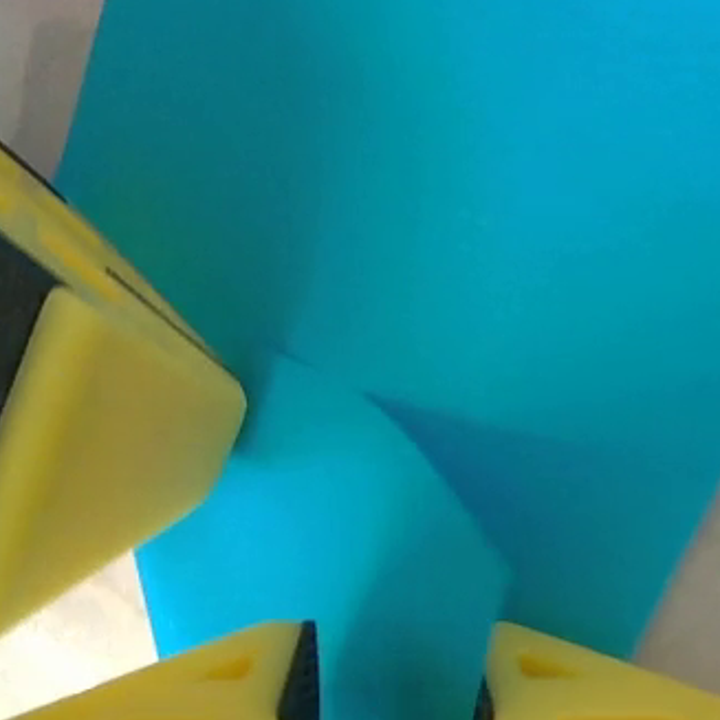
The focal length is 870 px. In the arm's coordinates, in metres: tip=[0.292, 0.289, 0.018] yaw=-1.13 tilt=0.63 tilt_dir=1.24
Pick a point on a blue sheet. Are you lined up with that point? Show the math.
Blue sheet: at (492, 115)
Going straight down, the gripper lands at: (395, 657)
Offset right in the picture ~ 0.010 m
Offset up in the picture ~ 0.059 m
Picture right, in the arm's axes = (cos(yaw), sin(yaw)) = (cos(-1.13), sin(-1.13)) = (0.427, -0.904)
Picture up, in the arm's axes = (-sin(yaw), cos(yaw)) = (0.904, 0.427)
Move = offset right * picture right + offset up * picture up = 0.010 * (0.427, -0.904) + 0.059 * (0.904, 0.427) = (0.058, 0.016) m
New position = tip + move = (0.292, 0.289) + (0.058, 0.016) = (0.350, 0.305) m
Distance to move = sqrt(0.058**2 + 0.016**2) = 0.060 m
Lined up (within 0.02 m)? 0.060 >= 0.02, so no
